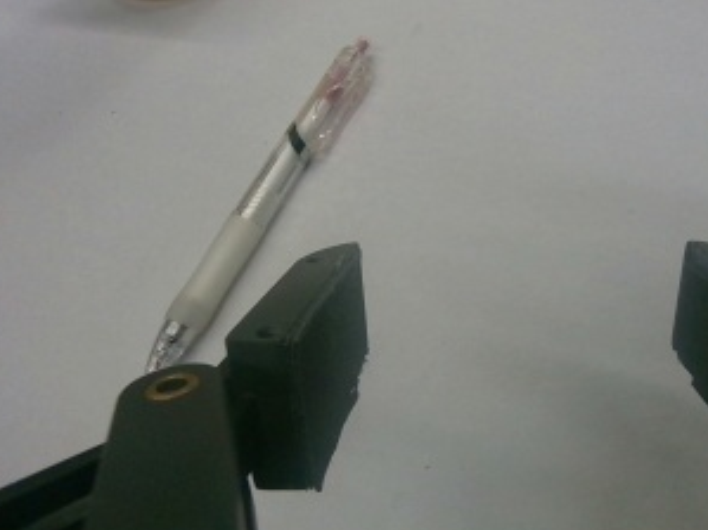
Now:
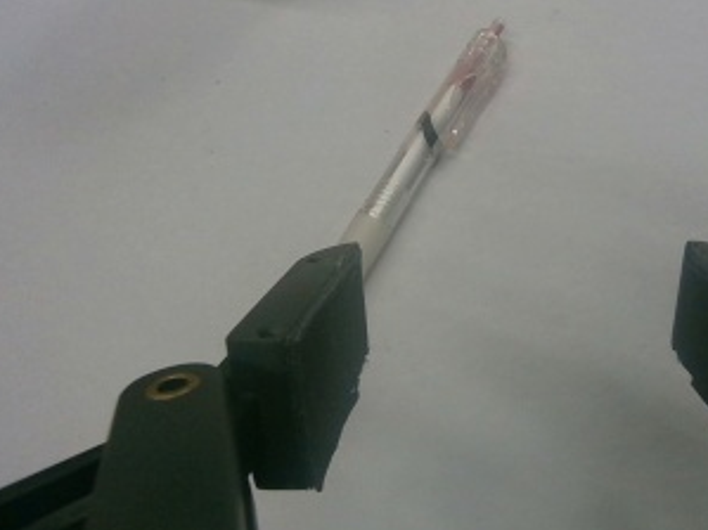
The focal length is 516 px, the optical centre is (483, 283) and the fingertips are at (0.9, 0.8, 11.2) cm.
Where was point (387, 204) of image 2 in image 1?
[258, 206]
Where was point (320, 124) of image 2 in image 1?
[204, 141]
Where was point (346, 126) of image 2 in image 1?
[227, 141]
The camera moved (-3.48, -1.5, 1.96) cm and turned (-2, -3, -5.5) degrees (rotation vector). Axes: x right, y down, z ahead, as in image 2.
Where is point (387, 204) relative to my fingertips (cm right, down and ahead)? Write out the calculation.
Match in image 1: (258, 206)
Lens distortion: small
Corrected for the turn = (258, 206) rotated by (2, 3, 5.5) degrees = (297, 170)
Shift in x = 297 - 387 = -90 px
Pixels from centre = 297 - 483 = -186 px
Depth = (focal length · move right - pixels from centre · move ahead) / shift = (516 · (-3.48) - (-186) · 1.96) / (-90) = (-1795.68 - (-364.56)) / (-90) = -1431.12 / (-90) = 15.9 cm
Right of the camera = (x - centre x) · depth / focal length = (387 - 483) · 15.9 / 516 = -3.0 cm
Down from the camera = (y - centre y) · depth / focal length = (204 - 283) · 15.9 / 516 = -2.4 cm
Offset = (right, down, depth) - fingertips = (-3.0, -2.4, 15.9) - (0.9, 0.8, 11.2) = (-3.9, -3.2, 4.7) cm
Would closing now pinch that exact spot? no
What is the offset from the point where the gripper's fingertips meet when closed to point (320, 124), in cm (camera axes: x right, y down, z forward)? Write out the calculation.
Match in image 1: (204, 141)
Lens distortion: small
Corrected for the turn = (204, 141) rotated by (2, 3, 5.5) degrees = (250, 101)
Shift in x = 250 - 320 = -70 px
Pixels from centre = 250 - 483 = -233 px
Depth = (focal length · move right - pixels from centre · move ahead) / shift = (516 · (-3.48) - (-233) · 1.96) / (-70) = (-1795.68 - (-456.68)) / (-70) = -1339 / (-70) = 19.1 cm
Right of the camera = (x - centre x) · depth / focal length = (320 - 483) · 19.1 / 516 = -6.0 cm
Down from the camera = (y - centre y) · depth / focal length = (124 - 283) · 19.1 / 516 = -5.9 cm
Offset = (right, down, depth) - fingertips = (-6.0, -5.9, 19.1) - (0.9, 0.8, 11.2) = (-6.9, -6.7, 7.9) cm
Would closing now pinch that exact spot? no
